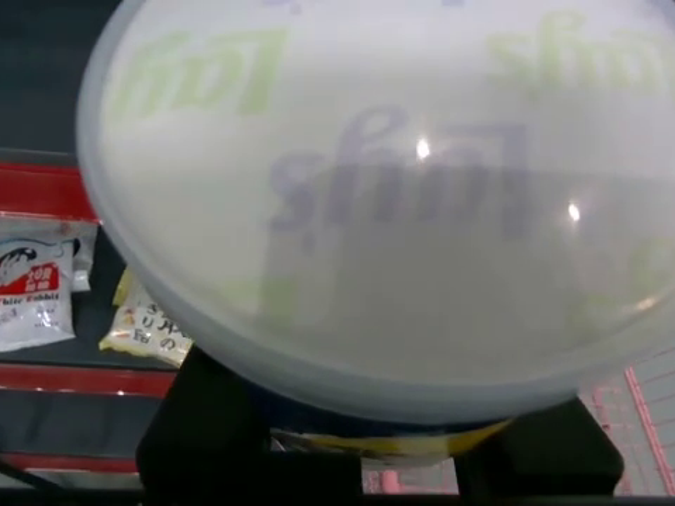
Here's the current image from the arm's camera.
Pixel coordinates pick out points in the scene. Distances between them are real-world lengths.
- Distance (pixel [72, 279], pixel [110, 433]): 467mm
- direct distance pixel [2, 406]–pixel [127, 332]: 569mm
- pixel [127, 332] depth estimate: 654mm
